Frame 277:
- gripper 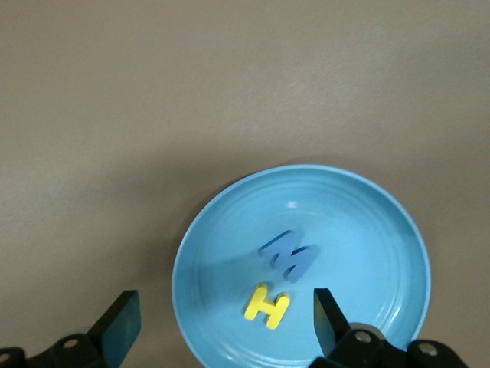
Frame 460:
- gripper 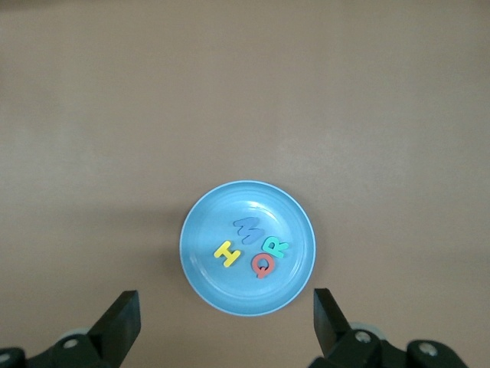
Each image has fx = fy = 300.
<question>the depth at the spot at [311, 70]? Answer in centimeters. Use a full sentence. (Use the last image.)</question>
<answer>The image puts the spot at [311, 70] at a depth of 45.0 centimeters.</answer>
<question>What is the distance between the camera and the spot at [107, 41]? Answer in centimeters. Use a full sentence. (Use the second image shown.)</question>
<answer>The camera sees the spot at [107, 41] at a depth of 47.2 centimeters.</answer>
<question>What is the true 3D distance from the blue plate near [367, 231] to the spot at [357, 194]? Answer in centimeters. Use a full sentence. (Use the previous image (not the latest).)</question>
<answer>Going straight from the blue plate near [367, 231] to the spot at [357, 194] covers 3.2 centimeters.</answer>
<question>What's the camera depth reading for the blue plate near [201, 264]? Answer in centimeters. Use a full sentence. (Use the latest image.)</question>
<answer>The blue plate near [201, 264] sits 44.9 centimeters from the camera.</answer>
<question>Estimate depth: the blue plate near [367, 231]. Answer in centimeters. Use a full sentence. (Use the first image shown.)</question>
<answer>The camera sees the blue plate near [367, 231] at a depth of 23.7 centimeters.</answer>
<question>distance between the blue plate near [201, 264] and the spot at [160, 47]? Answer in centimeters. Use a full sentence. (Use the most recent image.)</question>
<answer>Measured in 3D, the distance from the blue plate near [201, 264] to the spot at [160, 47] is 34.6 centimeters.</answer>
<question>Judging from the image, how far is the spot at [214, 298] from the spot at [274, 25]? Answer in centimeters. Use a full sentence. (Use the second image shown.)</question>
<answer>The actual distance between the spot at [214, 298] and the spot at [274, 25] is close to 42.6 centimeters.</answer>
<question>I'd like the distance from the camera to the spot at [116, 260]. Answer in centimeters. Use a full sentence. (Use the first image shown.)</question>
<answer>The camera sees the spot at [116, 260] at a depth of 24.9 centimeters.</answer>
